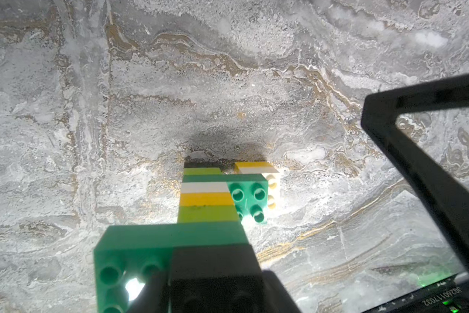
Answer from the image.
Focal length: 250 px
How close are the fingertips to the green head brick @ (134, 248), distance-wise?
Answer:
33 millimeters
